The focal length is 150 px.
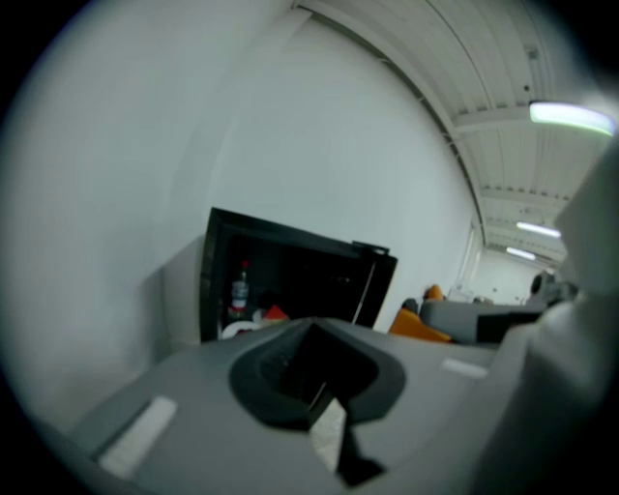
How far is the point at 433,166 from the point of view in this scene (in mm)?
1138

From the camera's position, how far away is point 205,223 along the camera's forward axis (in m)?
0.499

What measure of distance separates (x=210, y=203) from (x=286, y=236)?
45.7 centimetres

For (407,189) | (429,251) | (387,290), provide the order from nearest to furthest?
(387,290)
(407,189)
(429,251)

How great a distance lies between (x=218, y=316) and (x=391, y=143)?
1.295m

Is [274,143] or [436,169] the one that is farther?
[436,169]

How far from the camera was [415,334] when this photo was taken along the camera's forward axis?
109.0 centimetres

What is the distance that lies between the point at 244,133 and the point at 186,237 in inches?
19.18

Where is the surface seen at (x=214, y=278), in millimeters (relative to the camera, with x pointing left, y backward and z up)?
(162, -214, -52)

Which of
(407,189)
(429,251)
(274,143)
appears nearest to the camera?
(274,143)

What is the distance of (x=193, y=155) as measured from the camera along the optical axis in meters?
0.422

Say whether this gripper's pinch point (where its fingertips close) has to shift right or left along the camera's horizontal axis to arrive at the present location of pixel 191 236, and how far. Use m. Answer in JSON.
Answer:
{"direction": "left", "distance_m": 0.477}

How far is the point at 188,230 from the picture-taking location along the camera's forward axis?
46.9 centimetres

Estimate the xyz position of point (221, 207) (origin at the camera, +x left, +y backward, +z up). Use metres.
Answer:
(0.362, -0.520, 0.163)

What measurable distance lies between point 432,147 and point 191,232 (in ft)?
6.984

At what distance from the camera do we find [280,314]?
53.5cm

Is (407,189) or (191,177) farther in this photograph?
(407,189)

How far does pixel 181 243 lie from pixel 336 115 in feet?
3.208

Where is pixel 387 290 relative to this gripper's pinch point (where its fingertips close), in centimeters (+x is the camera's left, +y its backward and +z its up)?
(-17.8, -21.8, -5.2)

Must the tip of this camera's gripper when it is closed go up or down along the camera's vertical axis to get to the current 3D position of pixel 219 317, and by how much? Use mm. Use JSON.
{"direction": "down", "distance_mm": 83}

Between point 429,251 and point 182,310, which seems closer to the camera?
point 182,310

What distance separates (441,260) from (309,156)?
207.2 cm

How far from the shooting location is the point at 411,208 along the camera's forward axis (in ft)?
3.393

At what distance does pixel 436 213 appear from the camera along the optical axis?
1273mm

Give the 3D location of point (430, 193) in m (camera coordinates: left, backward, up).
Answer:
(-1.183, -1.161, 0.538)

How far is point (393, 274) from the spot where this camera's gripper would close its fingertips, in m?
0.285

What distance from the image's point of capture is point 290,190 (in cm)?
62.5
